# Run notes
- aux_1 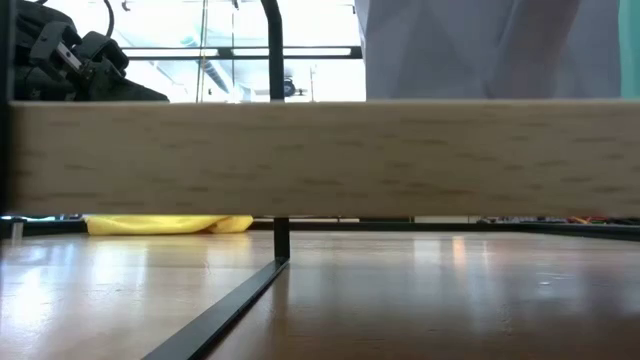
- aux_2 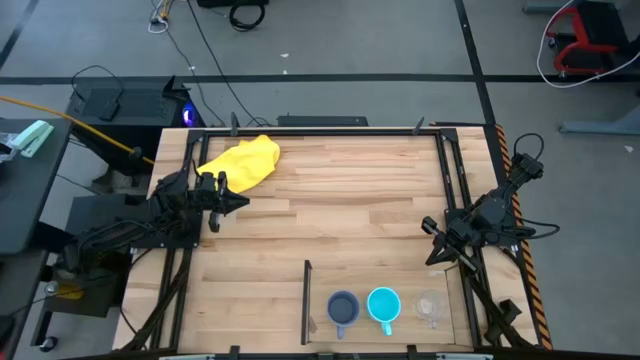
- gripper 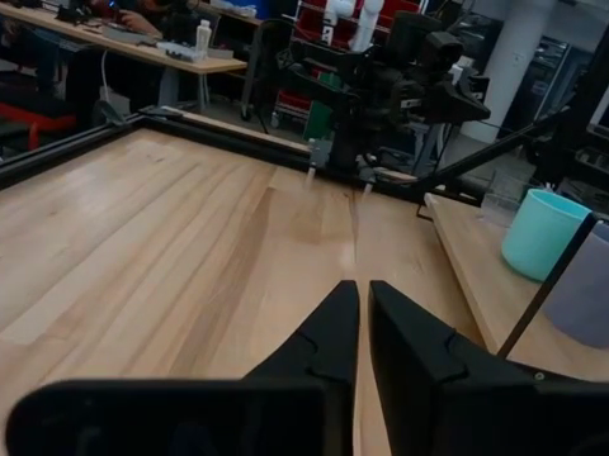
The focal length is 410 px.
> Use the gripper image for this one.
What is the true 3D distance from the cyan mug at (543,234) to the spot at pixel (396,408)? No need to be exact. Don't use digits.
forty-five centimetres
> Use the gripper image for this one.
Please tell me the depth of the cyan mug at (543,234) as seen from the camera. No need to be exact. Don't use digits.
forty-five centimetres
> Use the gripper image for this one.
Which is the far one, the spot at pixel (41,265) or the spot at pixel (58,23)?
the spot at pixel (58,23)
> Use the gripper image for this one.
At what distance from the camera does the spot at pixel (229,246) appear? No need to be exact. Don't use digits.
forty-five centimetres
